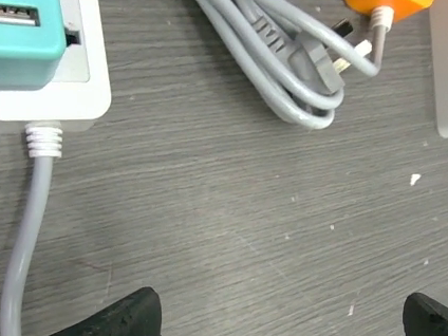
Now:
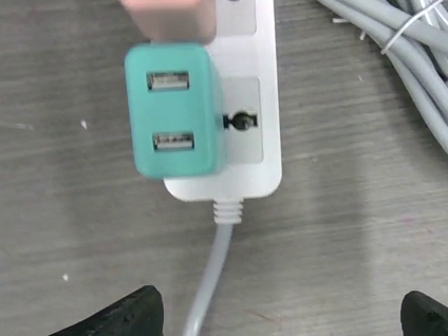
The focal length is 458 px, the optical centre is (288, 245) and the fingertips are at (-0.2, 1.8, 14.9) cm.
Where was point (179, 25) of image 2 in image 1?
out of view
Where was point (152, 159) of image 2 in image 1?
out of view
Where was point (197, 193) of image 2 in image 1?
[13, 112]
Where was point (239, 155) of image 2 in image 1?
[62, 72]
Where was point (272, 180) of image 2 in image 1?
[101, 102]
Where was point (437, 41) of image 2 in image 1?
out of view
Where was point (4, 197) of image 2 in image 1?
out of view
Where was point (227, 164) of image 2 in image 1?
[48, 81]
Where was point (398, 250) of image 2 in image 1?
[219, 188]
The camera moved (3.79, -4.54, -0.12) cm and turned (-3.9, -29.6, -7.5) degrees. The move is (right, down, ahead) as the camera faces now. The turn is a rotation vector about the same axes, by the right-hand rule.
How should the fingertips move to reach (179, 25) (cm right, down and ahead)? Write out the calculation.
In image 1: out of view, so can't triangulate
Depth: about 14.5 cm
Right of the camera = (x - centre x) * depth / focal length = (179 - 288) * 14.5 / 458 = -3.5 cm
Down from the camera = (y - centre y) * depth / focal length = (25 - 245) * 14.5 / 458 = -7.0 cm
From the fingertips = (right, down, depth) - fingertips = (-3.5, -7.0, 14.5) - (-0.2, 1.8, 14.9) = (-3.3, -8.8, -0.4) cm
Would the fingertips close on that exact spot? no
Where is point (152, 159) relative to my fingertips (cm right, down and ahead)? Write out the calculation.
In image 1: out of view, so can't triangulate
Depth: about 13.9 cm
Right of the camera = (x - centre x) * depth / focal length = (152 - 288) * 13.9 / 458 = -4.1 cm
Down from the camera = (y - centre y) * depth / focal length = (159 - 245) * 13.9 / 458 = -2.6 cm
From the fingertips = (right, down, depth) - fingertips = (-4.1, -2.6, 13.9) - (-0.2, 1.8, 14.9) = (-3.9, -4.4, -1.0) cm
Would the fingertips close on that exact spot? no
